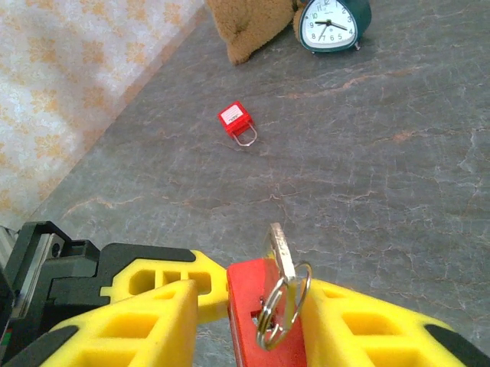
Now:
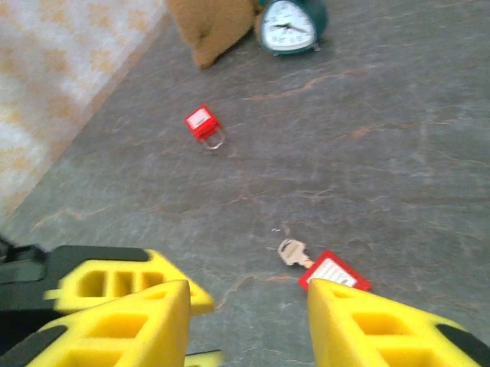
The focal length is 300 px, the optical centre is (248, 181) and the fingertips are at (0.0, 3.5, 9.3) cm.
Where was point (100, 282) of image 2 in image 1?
[151, 281]
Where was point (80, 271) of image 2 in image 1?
[131, 269]
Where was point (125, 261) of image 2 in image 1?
[172, 261]
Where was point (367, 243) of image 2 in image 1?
[406, 253]
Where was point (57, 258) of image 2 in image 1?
[109, 256]
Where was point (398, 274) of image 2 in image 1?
[440, 289]
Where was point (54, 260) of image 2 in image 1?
[106, 257]
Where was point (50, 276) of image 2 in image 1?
[103, 273]
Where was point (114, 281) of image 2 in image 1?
[162, 280]
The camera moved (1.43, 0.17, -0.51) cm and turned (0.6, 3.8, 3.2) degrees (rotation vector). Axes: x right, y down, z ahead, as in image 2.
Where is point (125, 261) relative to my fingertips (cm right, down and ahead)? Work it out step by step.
In image 1: (172, 261)
Lens distortion: small
Without the rotation = (172, 261) rotated by (-0.6, -3.8, -3.2) degrees = (155, 271)
Shift in x = 155 - 125 = 30 px
Pixels from centre = 155 - 248 = -93 px
Depth = (focal length · move right - pixels from centre · move ahead) / shift = (300 · 1.43 - (-93) · (-0.51)) / 30 = (429 - 47.43) / 30 = 381.57 / 30 = 12.7 cm
Right of the camera = (x - centre x) · depth / focal length = (125 - 248) · 12.7 / 300 = -5.2 cm
Down from the camera = (y - centre y) · depth / focal length = (261 - 181) · 12.7 / 300 = 3.4 cm
Offset = (right, down, depth) - fingertips = (-5.2, 3.4, 12.7) - (0.0, 3.5, 9.3) = (-5.2, -0.1, 3.4) cm
Between the fingers? no
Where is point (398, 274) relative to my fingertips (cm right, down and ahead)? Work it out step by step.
In image 1: (440, 289)
Lens distortion: small
Without the rotation = (440, 289) rotated by (-0.6, -3.8, -3.2) degrees = (419, 278)
Shift in x = 419 - 398 = 21 px
Pixels from centre = 419 - 248 = 171 px
Depth = (focal length · move right - pixels from centre · move ahead) / shift = (300 · 1.43 - 171 · (-0.51)) / 21 = (429 - (-87.21)) / 21 = 516.21 / 21 = 24.6 cm
Right of the camera ≈ 12.5 cm
Down from the camera ≈ 7.8 cm
Offset = (right, down, depth) - fingertips = (12.5, 7.8, 24.6) - (0.0, 3.5, 9.3) = (12.5, 4.3, 15.3) cm
Between the fingers? no
